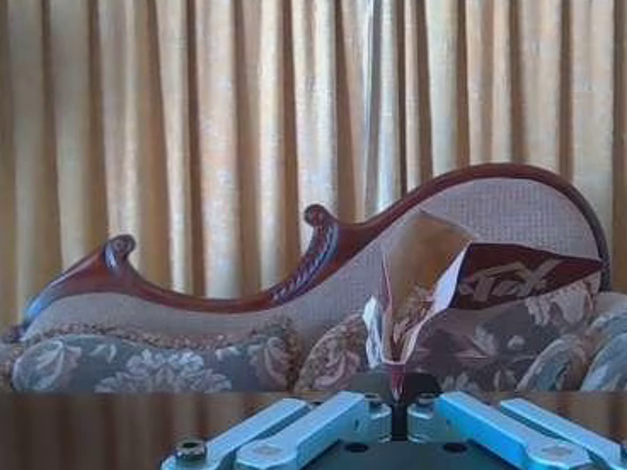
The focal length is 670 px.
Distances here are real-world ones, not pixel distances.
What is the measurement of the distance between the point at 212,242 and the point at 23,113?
0.840 meters

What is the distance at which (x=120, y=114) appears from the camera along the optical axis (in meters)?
2.461

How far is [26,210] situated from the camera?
2533mm

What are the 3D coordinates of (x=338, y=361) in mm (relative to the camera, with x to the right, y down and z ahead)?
(61, 300, 1580)

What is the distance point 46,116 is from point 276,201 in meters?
0.899

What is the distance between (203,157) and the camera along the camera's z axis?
2.437m

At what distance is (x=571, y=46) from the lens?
2.328 metres

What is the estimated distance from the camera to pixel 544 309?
1525 millimetres

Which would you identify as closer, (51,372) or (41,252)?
(51,372)

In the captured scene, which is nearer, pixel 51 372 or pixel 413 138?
pixel 51 372

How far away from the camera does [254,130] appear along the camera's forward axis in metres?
2.416

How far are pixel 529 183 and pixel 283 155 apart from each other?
0.938 metres

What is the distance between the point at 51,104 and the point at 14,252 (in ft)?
1.873

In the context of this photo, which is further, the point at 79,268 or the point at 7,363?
the point at 79,268

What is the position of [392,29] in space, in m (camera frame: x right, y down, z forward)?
(0.284, -0.730, 2.347)

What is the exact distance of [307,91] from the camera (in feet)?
7.796

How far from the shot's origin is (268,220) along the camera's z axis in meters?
2.435

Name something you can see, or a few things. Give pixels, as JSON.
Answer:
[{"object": "crumpled brownish wrapper", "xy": [416, 297]}]
